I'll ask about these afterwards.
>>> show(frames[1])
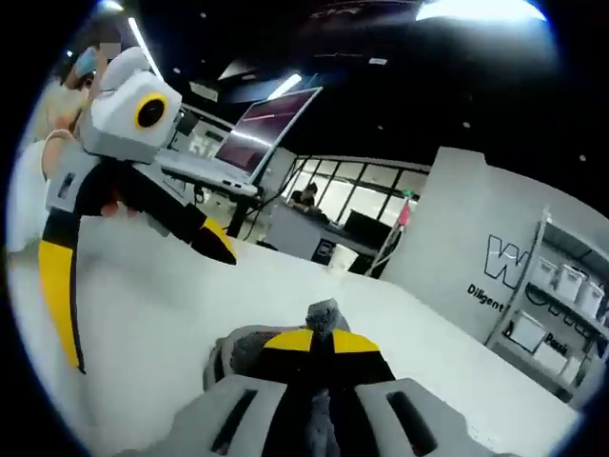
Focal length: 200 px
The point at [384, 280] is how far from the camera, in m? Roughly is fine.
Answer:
2.6 m
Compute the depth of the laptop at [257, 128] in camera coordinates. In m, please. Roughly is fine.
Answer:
0.4 m
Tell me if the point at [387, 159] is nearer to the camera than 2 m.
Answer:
nope
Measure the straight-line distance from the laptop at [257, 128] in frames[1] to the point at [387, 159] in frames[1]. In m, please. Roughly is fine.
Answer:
4.2 m
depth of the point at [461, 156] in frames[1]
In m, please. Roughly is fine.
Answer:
2.1 m
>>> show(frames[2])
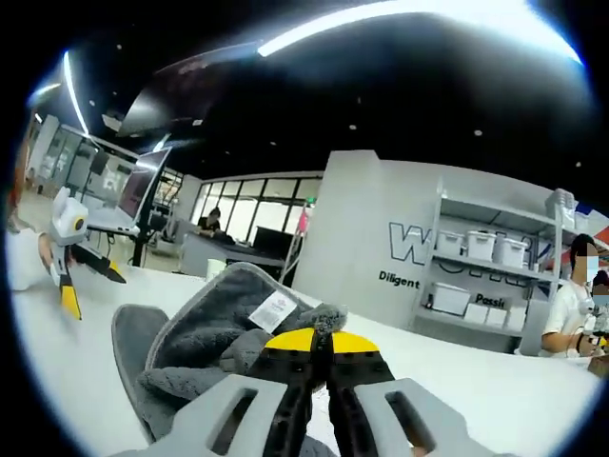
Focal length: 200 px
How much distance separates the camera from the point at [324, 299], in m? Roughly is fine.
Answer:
2.7 m
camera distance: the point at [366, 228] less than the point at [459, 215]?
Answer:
nope
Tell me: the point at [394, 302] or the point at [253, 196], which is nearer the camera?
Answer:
the point at [394, 302]
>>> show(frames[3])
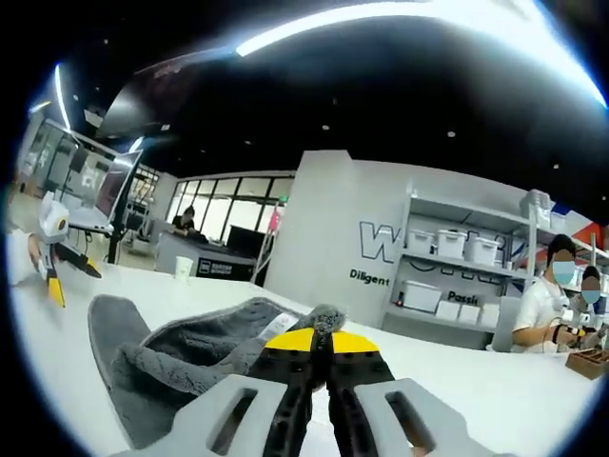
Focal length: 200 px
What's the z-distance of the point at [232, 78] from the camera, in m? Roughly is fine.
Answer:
1.8 m
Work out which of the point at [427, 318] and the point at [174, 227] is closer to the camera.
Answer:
the point at [427, 318]
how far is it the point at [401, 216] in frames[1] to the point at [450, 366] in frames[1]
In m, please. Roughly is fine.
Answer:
2.3 m
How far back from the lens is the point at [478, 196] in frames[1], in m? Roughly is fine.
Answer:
1.9 m
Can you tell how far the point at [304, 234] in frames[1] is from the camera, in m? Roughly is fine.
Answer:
2.3 m
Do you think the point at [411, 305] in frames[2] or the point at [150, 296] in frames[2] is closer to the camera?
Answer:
the point at [150, 296] in frames[2]
